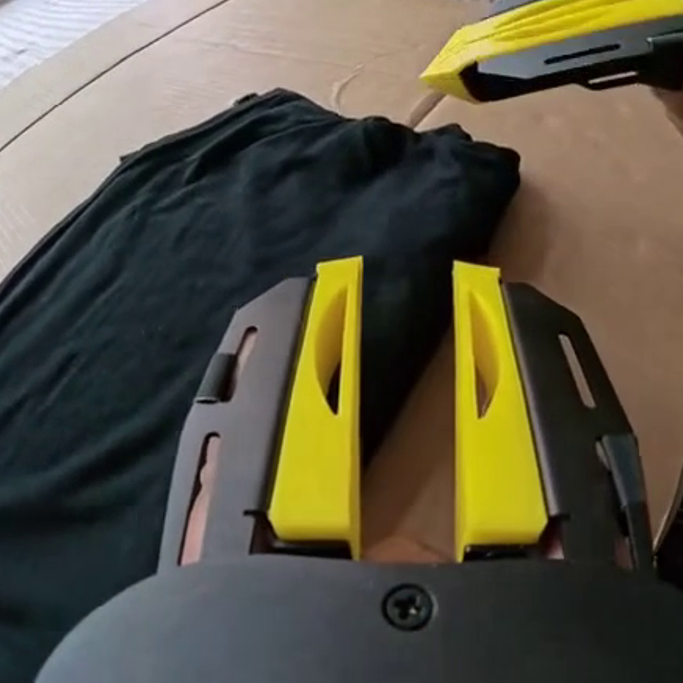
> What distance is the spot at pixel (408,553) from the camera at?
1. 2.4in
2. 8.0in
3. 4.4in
2. 8.0in
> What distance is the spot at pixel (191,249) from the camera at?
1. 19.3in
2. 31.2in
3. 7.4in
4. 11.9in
4. 11.9in
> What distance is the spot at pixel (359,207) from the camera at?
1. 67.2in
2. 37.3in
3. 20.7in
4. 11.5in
4. 11.5in
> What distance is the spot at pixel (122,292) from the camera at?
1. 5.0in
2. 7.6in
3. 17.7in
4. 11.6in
4. 11.6in
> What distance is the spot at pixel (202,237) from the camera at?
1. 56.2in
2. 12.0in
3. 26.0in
2. 12.0in
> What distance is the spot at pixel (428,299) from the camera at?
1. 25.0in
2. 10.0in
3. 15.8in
2. 10.0in
